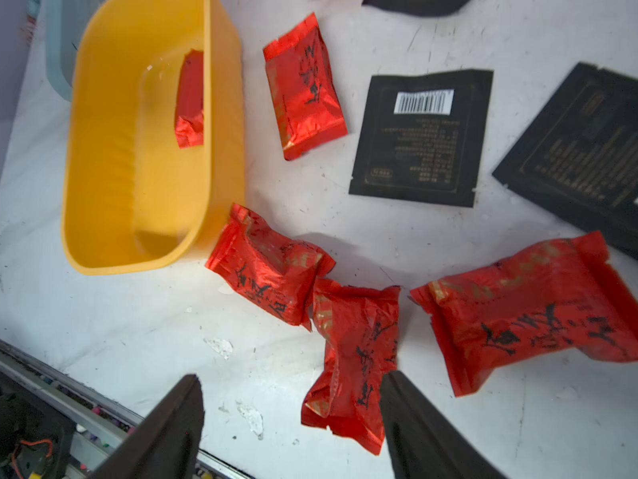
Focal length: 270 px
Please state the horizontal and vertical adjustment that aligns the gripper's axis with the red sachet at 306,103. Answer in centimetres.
Go 1.1 centimetres to the right and 7.9 centimetres up.
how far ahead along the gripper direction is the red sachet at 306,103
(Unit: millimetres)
I'd say 171 millimetres.
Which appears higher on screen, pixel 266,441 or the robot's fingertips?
The robot's fingertips are higher in the camera image.
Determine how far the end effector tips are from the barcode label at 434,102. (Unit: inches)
That's about 7.5 inches.
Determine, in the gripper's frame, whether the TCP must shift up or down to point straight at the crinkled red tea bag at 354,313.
It's down.
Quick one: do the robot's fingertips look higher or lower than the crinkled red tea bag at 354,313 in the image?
In the image, the robot's fingertips appear lower than the crinkled red tea bag at 354,313.
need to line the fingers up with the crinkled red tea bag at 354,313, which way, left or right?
From what I can see, right.
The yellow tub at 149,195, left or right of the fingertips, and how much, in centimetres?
My estimate is 15.2 centimetres to the left.
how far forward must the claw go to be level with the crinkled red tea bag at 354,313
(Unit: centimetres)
Around 6.2 centimetres to go.
